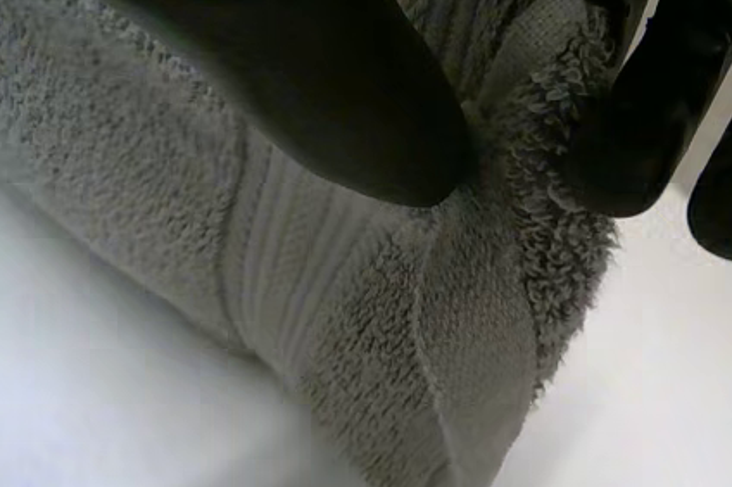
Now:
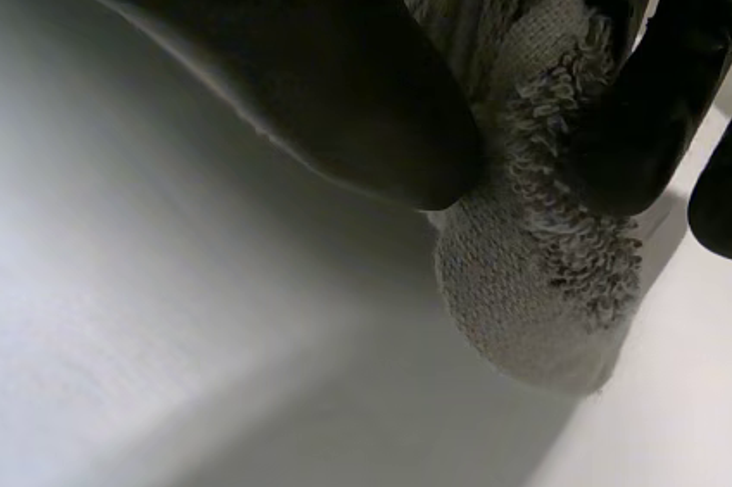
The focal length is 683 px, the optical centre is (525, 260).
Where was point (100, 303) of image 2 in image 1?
[72, 404]
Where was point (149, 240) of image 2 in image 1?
[118, 343]
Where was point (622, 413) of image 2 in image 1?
out of view
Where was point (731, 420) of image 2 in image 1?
out of view
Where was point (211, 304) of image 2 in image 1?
[173, 401]
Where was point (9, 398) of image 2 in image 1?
out of view
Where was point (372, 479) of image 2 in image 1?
out of view
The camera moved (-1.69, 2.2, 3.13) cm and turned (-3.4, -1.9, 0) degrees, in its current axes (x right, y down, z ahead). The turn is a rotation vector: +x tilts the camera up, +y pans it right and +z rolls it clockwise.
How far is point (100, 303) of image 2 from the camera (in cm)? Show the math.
Same point in image 1: (72, 404)
Lens distortion: small
With the camera's turn undone = (72, 404) rotated by (3.4, 1.9, 0) degrees = (108, 360)
Disparity in y = 360 - 303 = 57 px
Pixels from centre = 360 - 260 = 100 px
Depth = (focal length * move down - pixels from centre * move ahead) / disparity = (683 * 2.2 - 100 * 3.13) / 57 = (1502.6 - 313) / 57 = 1189.6 / 57 = 20.9 cm
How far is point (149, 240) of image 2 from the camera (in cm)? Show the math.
Same point in image 1: (118, 343)
Lens distortion: small
With the camera's turn undone = (118, 343) rotated by (3.4, 1.9, 0) degrees = (150, 301)
Disparity in y = 301 - 240 = 61 px
Pixels from centre = 301 - 260 = 41 px
Depth = (focal length * move down - pixels from centre * move ahead) / disparity = (683 * 2.2 - 41 * 3.13) / 61 = (1502.6 - 128.33) / 61 = 1374.27 / 61 = 22.5 cm
